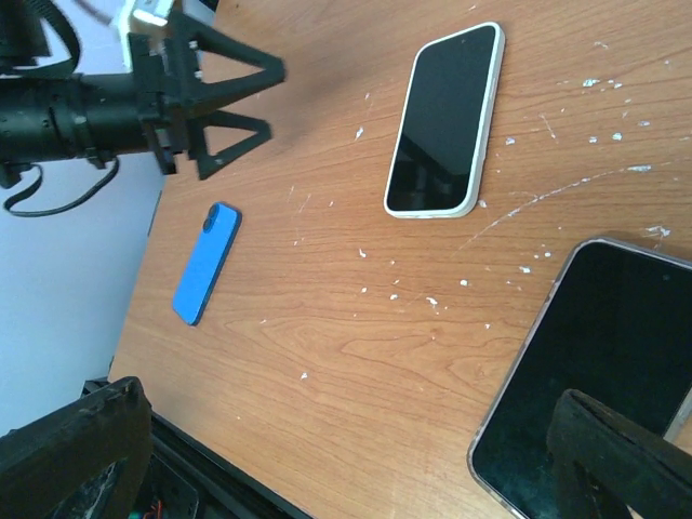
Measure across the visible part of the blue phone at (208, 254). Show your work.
Actual span ≈ 14.7 cm
Edge pixels: (182, 320), (228, 206)
Apparent span = √((228 − 182)² + (320 − 206)²) = 123 px
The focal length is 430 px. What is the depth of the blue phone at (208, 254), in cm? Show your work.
Depth = focal length × actual span ÷ apparent span = 430 × 14.7 ÷ 123 = 51.4 cm
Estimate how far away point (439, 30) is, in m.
0.360
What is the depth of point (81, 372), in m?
0.671
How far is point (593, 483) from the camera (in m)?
0.080
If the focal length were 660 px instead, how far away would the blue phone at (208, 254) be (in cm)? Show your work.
Depth = focal length × actual span ÷ apparent span = 660 × 14.7 ÷ 123 = 78.9 cm
